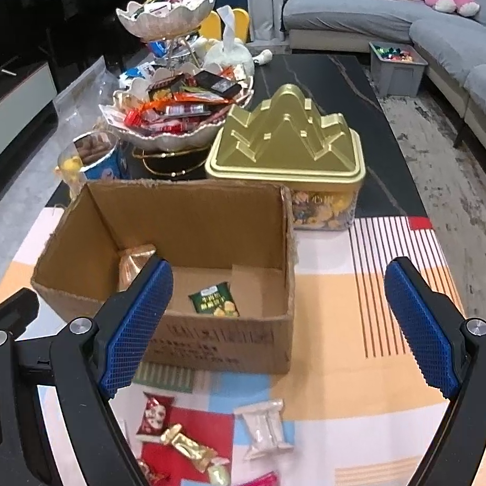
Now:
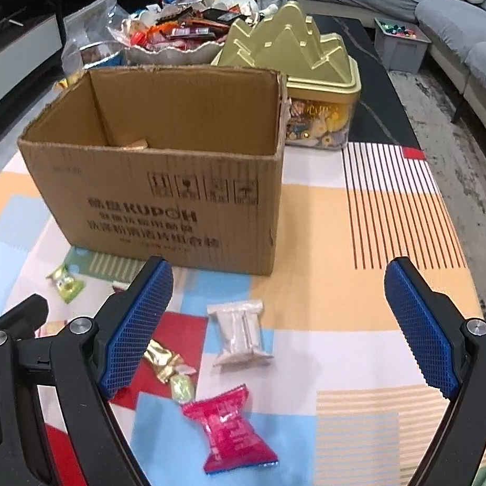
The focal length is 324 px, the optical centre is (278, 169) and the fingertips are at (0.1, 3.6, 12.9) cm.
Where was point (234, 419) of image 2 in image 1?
out of view
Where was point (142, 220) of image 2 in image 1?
[165, 347]
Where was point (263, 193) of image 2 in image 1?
[278, 337]
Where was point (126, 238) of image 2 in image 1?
[151, 354]
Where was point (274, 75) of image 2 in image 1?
[278, 189]
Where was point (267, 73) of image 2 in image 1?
[270, 187]
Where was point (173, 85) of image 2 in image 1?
[175, 198]
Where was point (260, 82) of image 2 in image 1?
[264, 199]
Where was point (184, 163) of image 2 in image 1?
[202, 322]
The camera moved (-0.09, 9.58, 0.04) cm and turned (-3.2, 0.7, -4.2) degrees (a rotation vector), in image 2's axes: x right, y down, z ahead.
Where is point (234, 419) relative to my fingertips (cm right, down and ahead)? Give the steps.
Same point in image 1: out of view, so can't triangulate
Depth by eye: about 18.2 cm
Right of the camera: about -3.2 cm
Down from the camera: about 18.1 cm
From the fingertips = (right, down, depth) - fingertips = (-3.2, 18.1, 18.2) - (0.1, 3.6, 12.9) = (-3.3, 14.5, 5.3) cm
If I closed now, would that point be between the fingertips? no
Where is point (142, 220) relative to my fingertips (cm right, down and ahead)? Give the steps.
Same point in image 1: (165, 347)
Lens distortion: too large to triangulate
Depth by eye: about 25.6 cm
Right of the camera: about -11.6 cm
Down from the camera: about 4.3 cm
From the fingertips = (right, down, depth) - fingertips = (-11.6, 4.3, 25.6) - (0.1, 3.6, 12.9) = (-11.7, 0.7, 12.7) cm
If I closed now, would that point be between the fingertips? no
